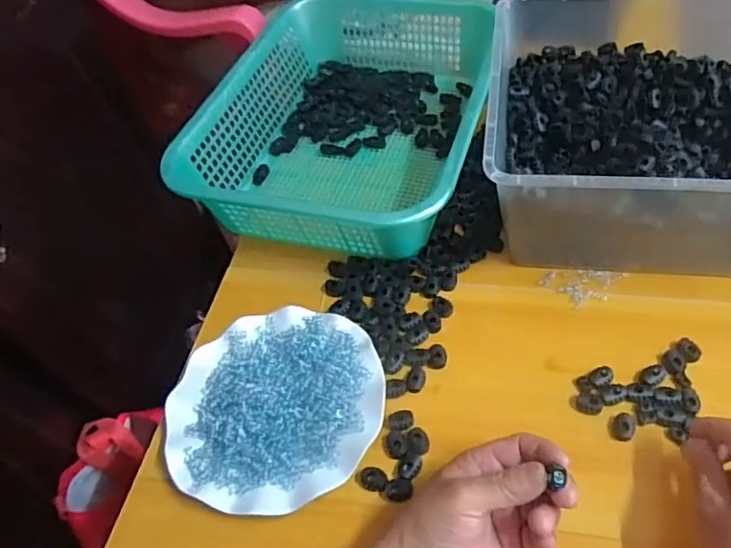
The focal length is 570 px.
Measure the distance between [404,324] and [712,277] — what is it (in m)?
0.299

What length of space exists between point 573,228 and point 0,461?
0.721 m

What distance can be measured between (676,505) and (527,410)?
0.437 feet

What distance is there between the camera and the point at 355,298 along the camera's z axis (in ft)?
1.871

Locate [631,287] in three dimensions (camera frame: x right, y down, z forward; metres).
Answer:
(0.257, 0.013, 0.531)

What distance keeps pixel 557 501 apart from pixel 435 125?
48.0 centimetres

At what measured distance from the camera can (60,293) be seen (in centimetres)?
78.4

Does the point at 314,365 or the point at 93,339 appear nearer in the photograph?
the point at 314,365

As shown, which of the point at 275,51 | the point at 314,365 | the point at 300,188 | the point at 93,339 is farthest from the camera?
the point at 93,339

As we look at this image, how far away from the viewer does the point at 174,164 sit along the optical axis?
1.939ft

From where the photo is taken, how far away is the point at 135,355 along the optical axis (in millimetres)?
910

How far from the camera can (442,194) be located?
1.682ft

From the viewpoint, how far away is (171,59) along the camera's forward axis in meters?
1.315

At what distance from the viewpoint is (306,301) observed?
0.648 meters

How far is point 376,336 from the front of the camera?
538mm

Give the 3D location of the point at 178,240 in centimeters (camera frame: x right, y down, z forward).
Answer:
(-30.1, -5.4, 97.0)

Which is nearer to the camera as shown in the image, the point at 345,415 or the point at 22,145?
the point at 345,415

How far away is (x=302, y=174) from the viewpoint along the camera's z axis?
0.687 m

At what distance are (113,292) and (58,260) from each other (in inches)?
4.18

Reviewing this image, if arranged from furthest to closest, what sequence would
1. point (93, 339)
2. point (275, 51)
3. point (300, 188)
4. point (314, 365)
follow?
point (93, 339) > point (275, 51) > point (300, 188) > point (314, 365)

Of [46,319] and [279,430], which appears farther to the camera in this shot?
[46,319]

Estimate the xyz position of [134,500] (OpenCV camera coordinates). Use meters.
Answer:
(-0.186, 0.185, 0.487)

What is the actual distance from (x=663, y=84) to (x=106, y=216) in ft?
2.413
